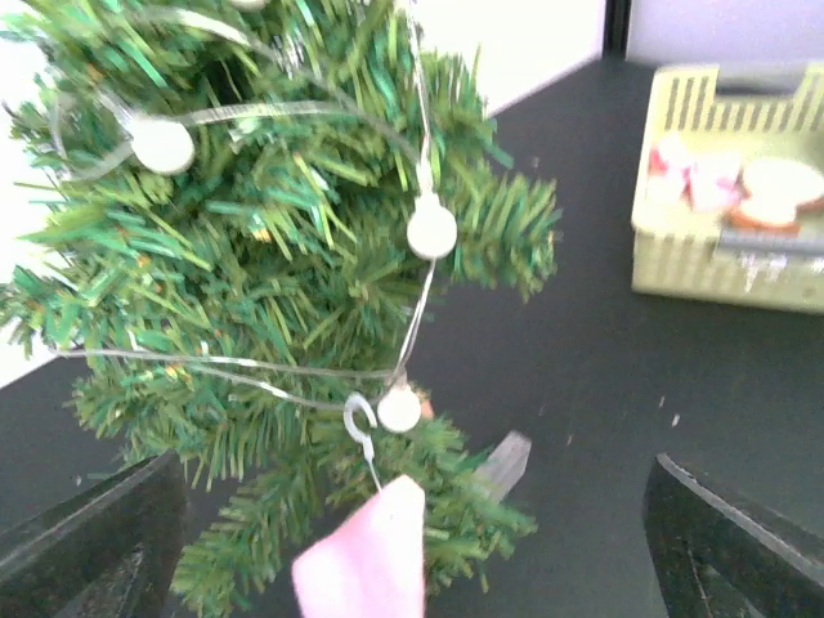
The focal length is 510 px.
Along the tool's pointing axis, how far past the tip is the ornament seen at <433, 225>, in millimeters?

78 mm

Is the white bead seen at <399, 408> at a distance of less than 200 mm from the tips of the gripper fingers? (Y/N)

Y

Give me the side offset to the ornament seen at <433, 225>, measured from the fingertips. (in millimeters)

4 mm right

up or down, gripper frame, gripper line to the ornament seen at <433, 225>, how far
(in millimeters)

29 mm up

